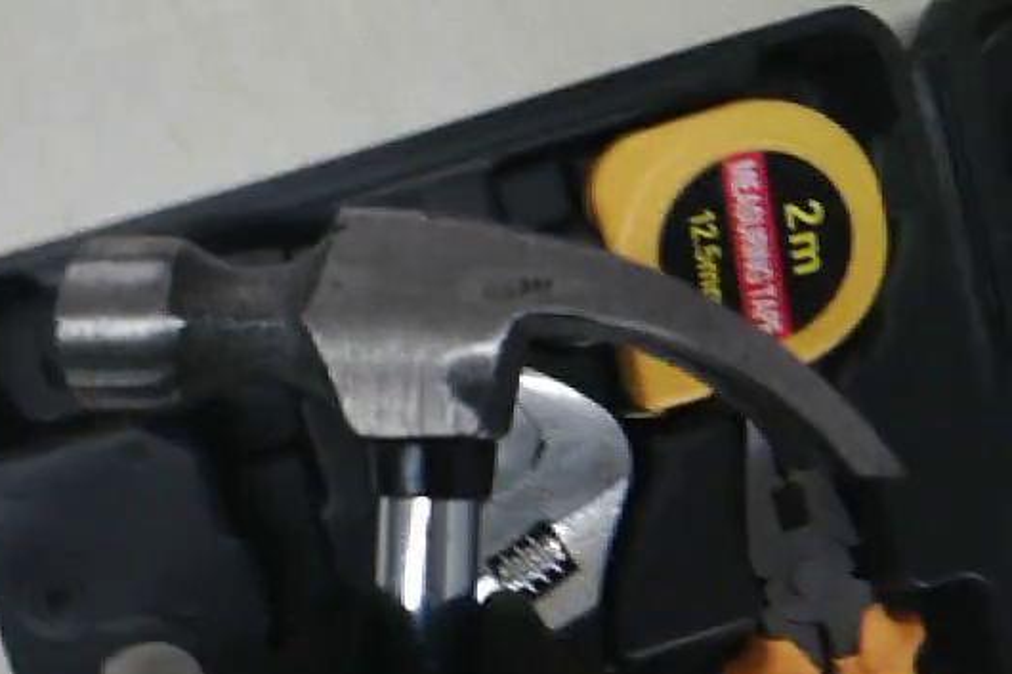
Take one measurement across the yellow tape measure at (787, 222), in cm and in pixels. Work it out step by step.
True size ≈ 5.9 cm
Endpoints: (632, 134), (881, 276)
Apparent size = √((881 − 632)² + (276 − 134)²) = 287 px
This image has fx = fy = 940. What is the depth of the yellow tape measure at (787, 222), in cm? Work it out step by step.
Distance = focal length × true size / apparent size = 940 × 5.9 / 287 = 19.3 cm
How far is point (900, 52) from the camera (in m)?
0.191
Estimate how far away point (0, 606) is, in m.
0.194
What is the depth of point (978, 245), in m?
0.197
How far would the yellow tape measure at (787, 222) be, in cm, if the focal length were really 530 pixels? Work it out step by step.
Distance = focal length × true size / apparent size = 530 × 5.9 / 287 = 10.9 cm
